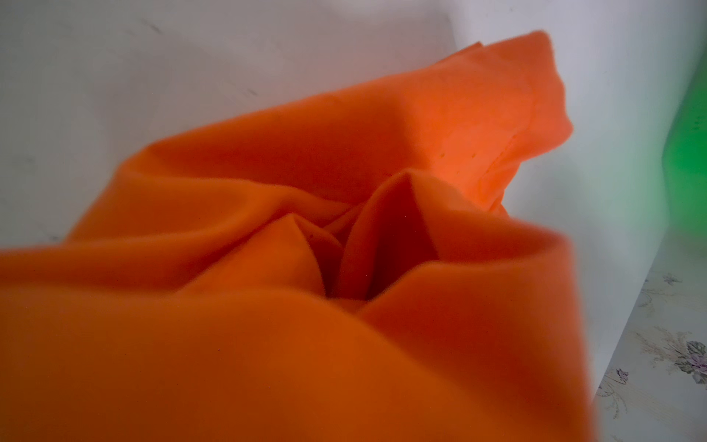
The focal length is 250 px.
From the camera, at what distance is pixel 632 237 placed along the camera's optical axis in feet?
1.103

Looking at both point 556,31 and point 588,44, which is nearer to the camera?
point 556,31

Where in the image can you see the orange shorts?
[267,172]

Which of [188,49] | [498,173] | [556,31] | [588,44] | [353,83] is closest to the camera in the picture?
[188,49]

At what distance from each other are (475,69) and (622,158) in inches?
10.77

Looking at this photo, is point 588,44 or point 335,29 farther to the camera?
point 588,44

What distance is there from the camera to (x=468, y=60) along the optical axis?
0.096m

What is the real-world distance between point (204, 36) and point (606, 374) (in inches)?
32.34

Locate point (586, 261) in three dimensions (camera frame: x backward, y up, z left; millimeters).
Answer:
(-266, -44, -255)

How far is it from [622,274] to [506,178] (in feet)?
1.296

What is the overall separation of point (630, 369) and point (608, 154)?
54.8 centimetres

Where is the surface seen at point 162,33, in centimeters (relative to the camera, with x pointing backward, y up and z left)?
(-6.1, 4.3, 4.6)

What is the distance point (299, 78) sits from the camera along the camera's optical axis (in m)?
0.078

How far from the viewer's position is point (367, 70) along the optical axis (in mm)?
86

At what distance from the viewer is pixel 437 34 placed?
96mm

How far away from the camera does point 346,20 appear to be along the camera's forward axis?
0.264 feet

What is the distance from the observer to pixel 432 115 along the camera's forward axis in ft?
0.285

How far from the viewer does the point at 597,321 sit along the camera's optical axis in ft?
1.157
